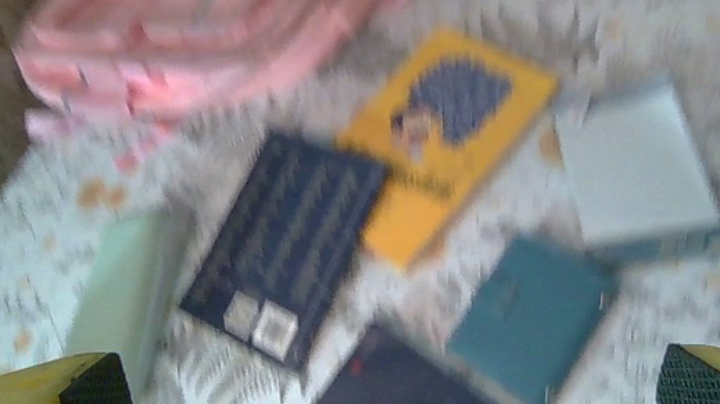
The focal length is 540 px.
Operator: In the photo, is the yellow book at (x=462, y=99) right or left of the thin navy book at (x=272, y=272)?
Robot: right
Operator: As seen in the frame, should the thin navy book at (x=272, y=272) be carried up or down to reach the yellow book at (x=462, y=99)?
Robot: up
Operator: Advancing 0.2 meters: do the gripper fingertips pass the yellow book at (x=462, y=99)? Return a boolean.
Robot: false
